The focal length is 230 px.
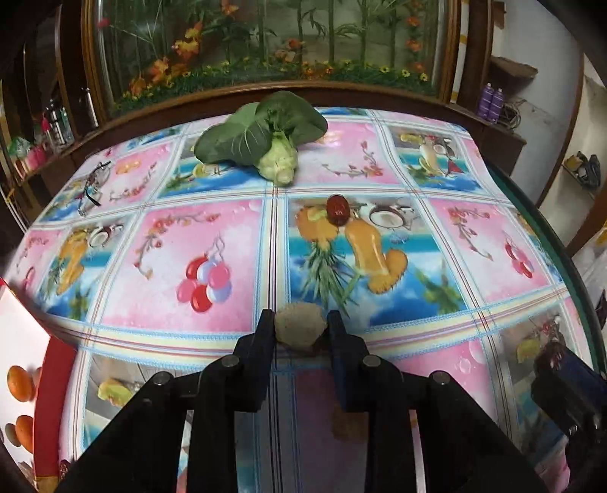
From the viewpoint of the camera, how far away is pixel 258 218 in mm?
183

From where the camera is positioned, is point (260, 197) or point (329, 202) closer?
point (329, 202)

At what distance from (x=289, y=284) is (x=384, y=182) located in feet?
0.501

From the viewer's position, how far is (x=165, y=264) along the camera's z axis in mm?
152

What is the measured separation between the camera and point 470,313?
0.125m

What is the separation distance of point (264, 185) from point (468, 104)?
135.0cm

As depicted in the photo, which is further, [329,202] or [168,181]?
[168,181]

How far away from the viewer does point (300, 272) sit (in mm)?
149

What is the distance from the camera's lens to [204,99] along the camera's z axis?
30.17 inches

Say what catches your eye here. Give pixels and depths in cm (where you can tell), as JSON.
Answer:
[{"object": "dark green leafy vegetable", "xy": [266, 133], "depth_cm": 18.7}, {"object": "bench", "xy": [235, 243], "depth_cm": 16.5}, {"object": "red-rimmed white tray", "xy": [57, 379]}, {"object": "tablecloth", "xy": [213, 243], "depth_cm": 16.6}, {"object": "deep red date", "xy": [338, 206], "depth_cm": 17.3}]

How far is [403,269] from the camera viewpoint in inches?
5.92

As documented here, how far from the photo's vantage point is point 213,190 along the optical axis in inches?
8.35

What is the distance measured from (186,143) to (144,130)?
3.005 ft

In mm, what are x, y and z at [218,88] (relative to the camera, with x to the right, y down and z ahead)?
(-358, -737, 781)

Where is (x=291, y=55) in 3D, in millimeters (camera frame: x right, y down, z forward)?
(-40, -868, 730)

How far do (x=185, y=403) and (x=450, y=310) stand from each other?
15.4 cm

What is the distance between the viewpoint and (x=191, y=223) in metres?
0.181

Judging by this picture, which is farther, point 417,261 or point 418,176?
point 418,176
